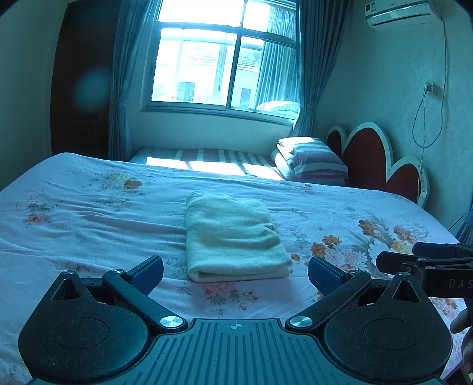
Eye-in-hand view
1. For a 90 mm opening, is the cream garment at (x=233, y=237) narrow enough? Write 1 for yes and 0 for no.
0
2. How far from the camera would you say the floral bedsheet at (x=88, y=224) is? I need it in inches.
16.4 in.
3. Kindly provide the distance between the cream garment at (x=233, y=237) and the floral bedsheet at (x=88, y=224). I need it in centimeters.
32.9 cm.
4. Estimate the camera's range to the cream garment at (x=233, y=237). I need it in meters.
0.432 m.
